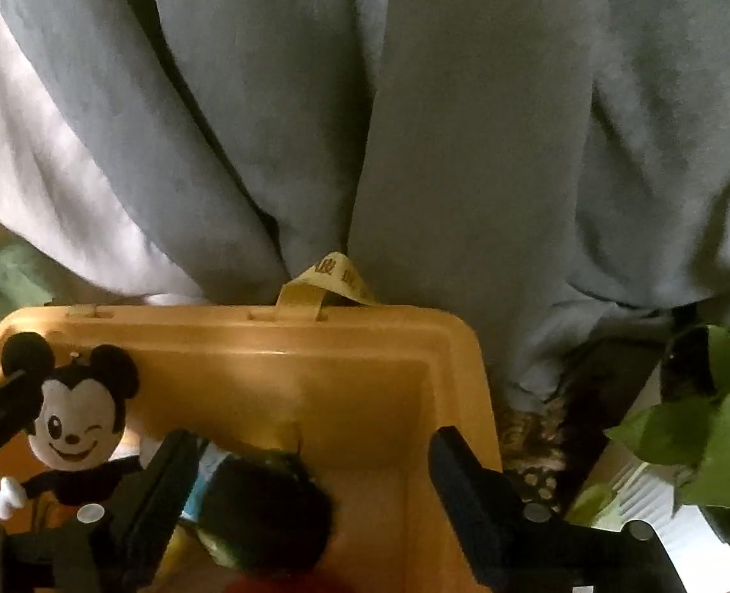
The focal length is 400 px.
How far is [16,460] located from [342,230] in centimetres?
26.2

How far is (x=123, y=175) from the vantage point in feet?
0.576

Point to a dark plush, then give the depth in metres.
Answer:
[269, 515], 0.131 metres

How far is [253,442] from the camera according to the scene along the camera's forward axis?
0.781 ft

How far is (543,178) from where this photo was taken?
142 millimetres

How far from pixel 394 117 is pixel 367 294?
8.5cm

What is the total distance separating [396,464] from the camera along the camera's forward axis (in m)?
0.250

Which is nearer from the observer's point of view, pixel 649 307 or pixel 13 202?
pixel 13 202

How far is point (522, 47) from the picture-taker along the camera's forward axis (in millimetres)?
102

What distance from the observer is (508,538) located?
0.065 metres

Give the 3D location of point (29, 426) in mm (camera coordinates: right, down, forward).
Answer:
(-180, 68, 147)

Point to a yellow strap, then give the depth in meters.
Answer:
(333,278), 0.172 meters

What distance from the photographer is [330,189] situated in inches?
7.88

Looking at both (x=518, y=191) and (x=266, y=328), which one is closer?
(x=518, y=191)

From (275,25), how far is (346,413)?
0.200 metres

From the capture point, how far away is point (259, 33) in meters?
0.138

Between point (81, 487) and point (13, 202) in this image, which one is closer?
point (81, 487)

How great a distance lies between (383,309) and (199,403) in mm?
124

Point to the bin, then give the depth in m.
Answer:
(339, 329), 0.184 m

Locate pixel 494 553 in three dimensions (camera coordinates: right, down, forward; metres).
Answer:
(0.028, 0.051, 0.065)
